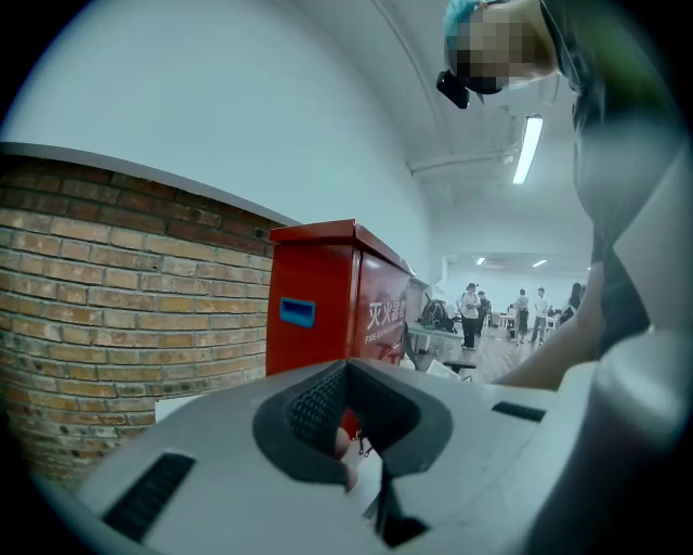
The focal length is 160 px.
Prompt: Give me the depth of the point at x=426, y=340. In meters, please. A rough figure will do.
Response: 3.13 meters

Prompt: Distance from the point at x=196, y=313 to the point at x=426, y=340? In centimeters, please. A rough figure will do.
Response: 369 centimeters

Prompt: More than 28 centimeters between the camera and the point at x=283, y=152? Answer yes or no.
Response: yes

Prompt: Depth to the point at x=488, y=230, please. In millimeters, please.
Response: 2528 millimeters

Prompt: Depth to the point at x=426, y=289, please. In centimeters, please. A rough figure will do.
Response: 329 centimeters

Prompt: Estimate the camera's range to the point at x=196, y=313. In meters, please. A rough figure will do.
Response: 0.42 meters

